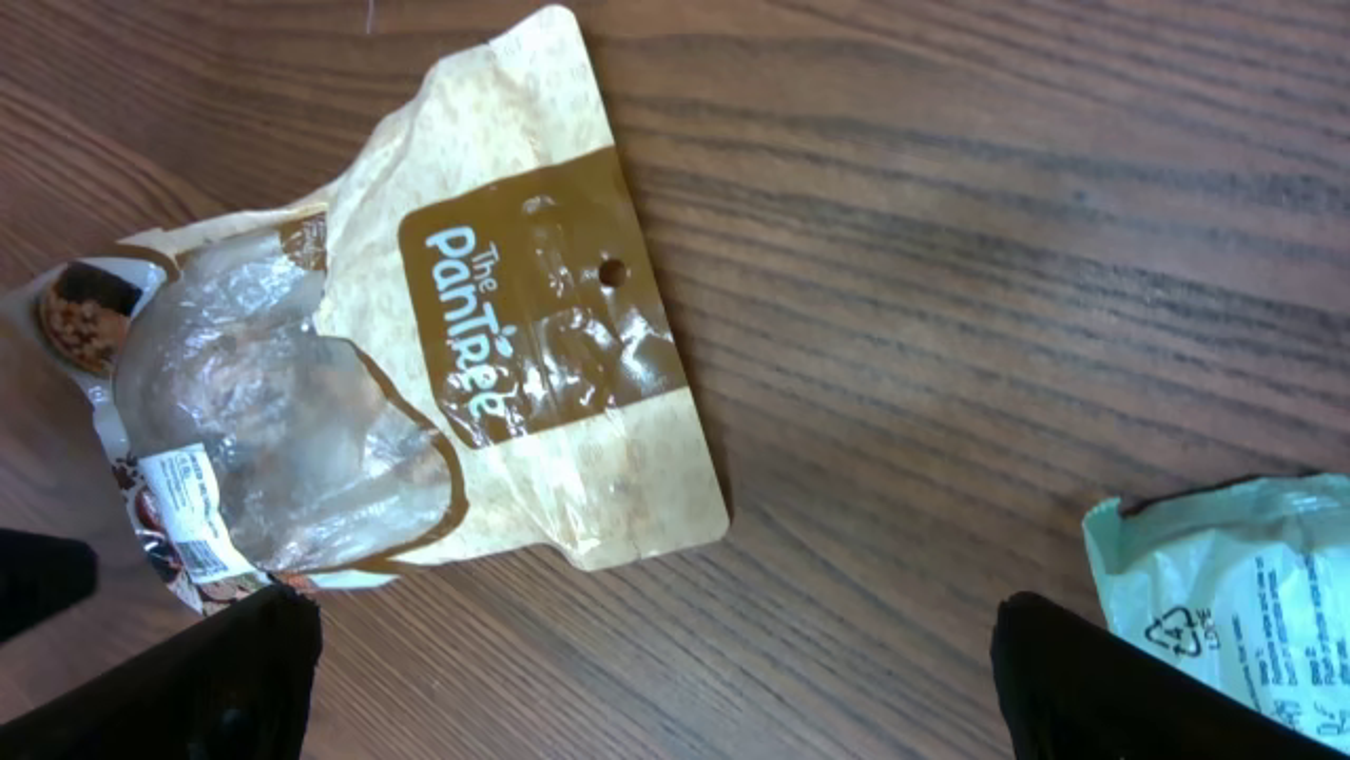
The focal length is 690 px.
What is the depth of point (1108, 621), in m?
0.14
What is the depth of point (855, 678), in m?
0.18
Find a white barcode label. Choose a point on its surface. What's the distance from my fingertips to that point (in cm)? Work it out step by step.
Where the fingertips would meet: pixel (667, 628), depth ~ 9.5 cm
White barcode label: pixel (180, 476), depth ~ 22.9 cm
Ahead = object depth - fingertip depth = 22.9 - 9.5 = 13.4 cm
Right of the fingertips ~ -16.5 cm
Down from the fingertips ~ -0.1 cm
Distance = sqrt(ahead**2 + right**2 + down**2) = sqrt(13.4**2 + (-16.5)**2 + (-0.1)**2) = 21.3 cm
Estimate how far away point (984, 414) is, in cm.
16.4
